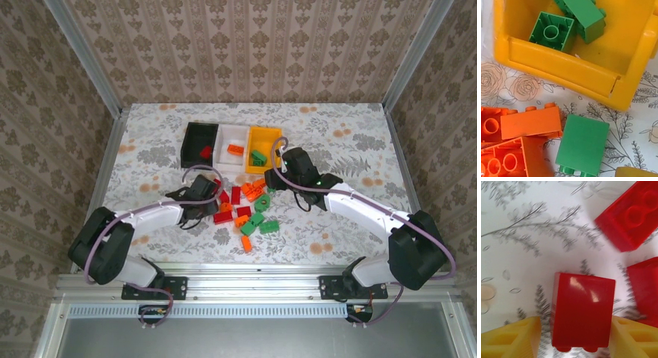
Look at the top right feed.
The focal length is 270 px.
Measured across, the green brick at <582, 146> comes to 3.2 cm.
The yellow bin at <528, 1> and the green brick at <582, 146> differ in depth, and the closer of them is the green brick.
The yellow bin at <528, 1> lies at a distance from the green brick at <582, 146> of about 12.7 cm.
